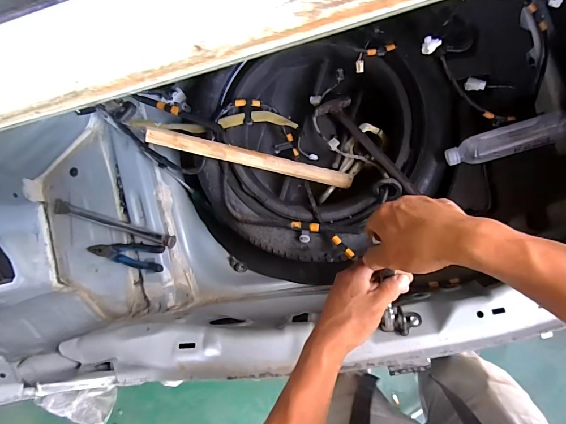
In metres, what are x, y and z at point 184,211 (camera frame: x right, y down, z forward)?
(-0.229, -0.001, 0.809)

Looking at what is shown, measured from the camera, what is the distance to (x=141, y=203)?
2.583 feet

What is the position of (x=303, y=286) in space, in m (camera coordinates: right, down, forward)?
(0.047, 0.171, 0.798)

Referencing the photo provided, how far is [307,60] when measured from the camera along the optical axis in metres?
0.795

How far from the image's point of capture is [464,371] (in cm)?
61.3

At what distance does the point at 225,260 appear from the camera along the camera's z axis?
84.5cm

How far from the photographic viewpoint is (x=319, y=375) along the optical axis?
1.181 feet

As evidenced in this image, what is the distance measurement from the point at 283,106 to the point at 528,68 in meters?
0.507

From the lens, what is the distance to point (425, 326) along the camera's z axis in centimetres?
51.3

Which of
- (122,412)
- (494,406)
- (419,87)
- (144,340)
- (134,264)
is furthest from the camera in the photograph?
(122,412)

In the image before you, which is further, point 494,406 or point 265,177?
point 265,177

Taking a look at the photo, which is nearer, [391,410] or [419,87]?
[391,410]

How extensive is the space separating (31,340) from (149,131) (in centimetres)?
43.6

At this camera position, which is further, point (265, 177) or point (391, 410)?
point (265, 177)

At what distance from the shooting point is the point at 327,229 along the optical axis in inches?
26.95

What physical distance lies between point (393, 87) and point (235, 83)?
335 mm

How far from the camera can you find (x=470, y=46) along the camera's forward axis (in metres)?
0.680

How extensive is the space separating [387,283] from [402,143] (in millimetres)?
390

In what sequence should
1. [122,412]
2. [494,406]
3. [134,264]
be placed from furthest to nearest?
[122,412], [134,264], [494,406]

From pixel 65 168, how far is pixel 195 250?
37.2cm

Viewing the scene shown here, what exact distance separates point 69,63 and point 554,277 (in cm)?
99.1

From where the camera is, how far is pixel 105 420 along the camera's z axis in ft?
4.548

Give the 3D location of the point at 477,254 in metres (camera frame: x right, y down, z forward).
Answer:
(0.153, 0.033, 0.272)
